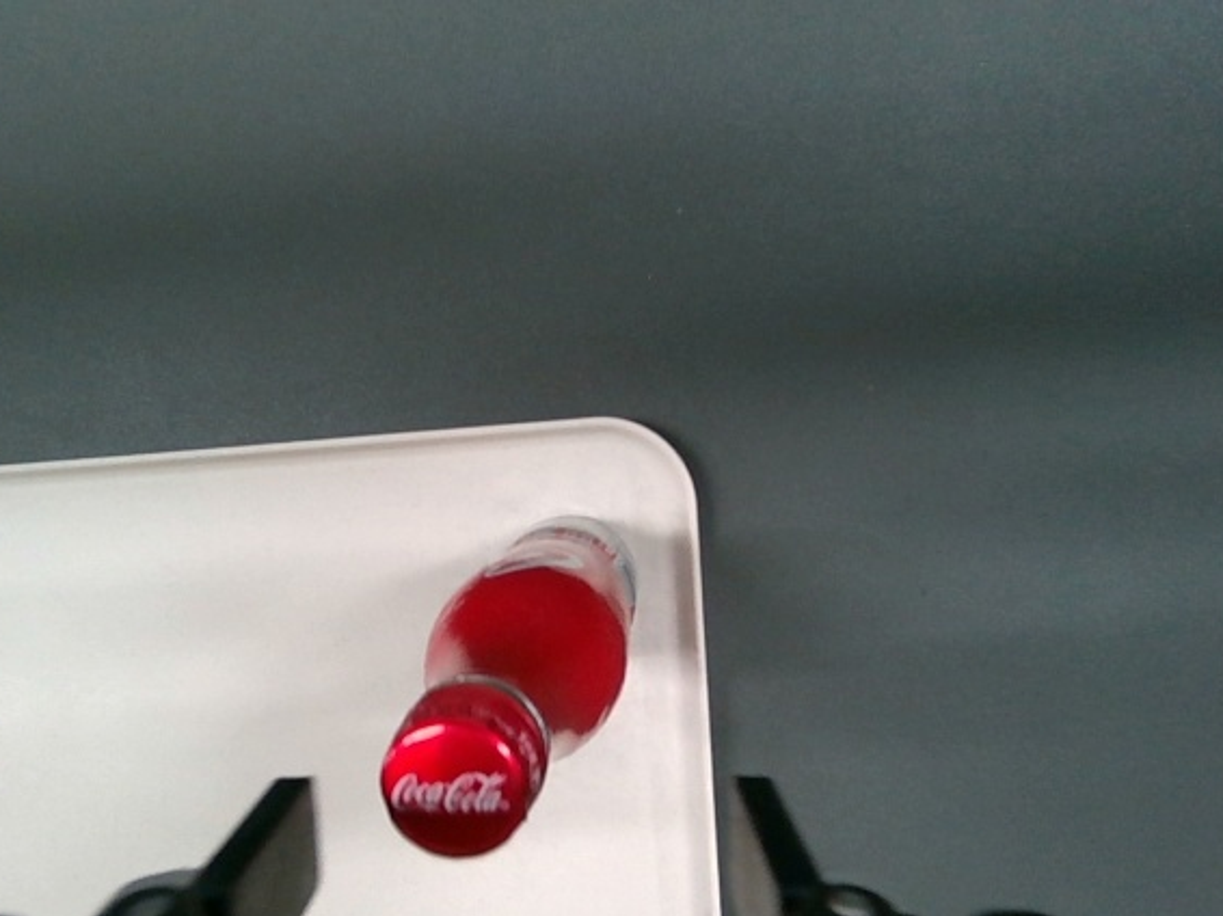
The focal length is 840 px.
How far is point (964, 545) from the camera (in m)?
0.31
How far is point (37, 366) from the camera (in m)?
0.33
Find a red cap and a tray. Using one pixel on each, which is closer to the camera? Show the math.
Red cap: at (465, 757), depth ≈ 14.5 cm
Tray: at (115, 642), depth ≈ 34.2 cm
Depths: 14.5 < 34.2
Closer: red cap
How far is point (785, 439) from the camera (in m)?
0.31
